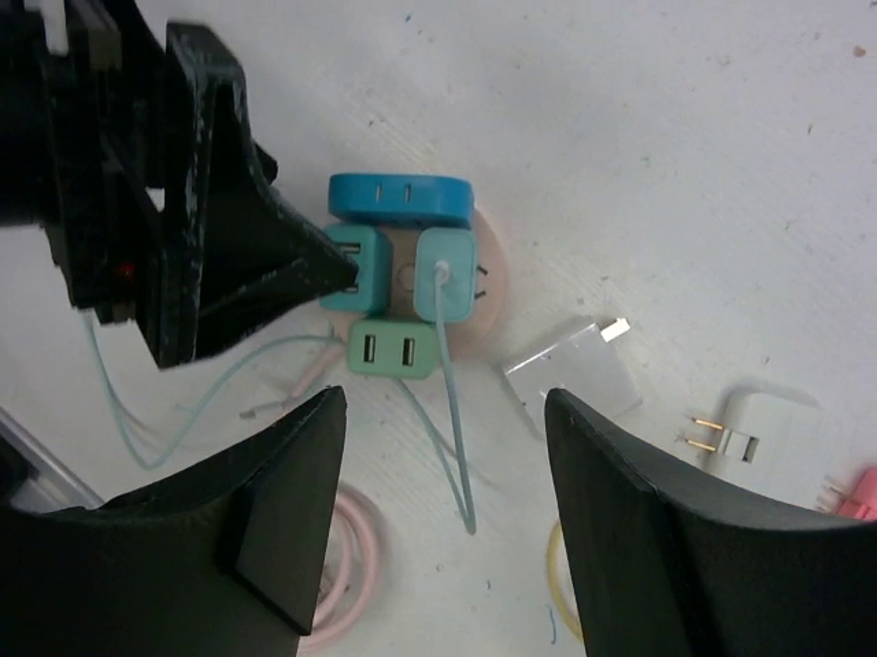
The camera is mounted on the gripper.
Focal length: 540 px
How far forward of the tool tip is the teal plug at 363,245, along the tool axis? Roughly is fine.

Approx. 10 cm.

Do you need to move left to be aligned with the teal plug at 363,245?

yes

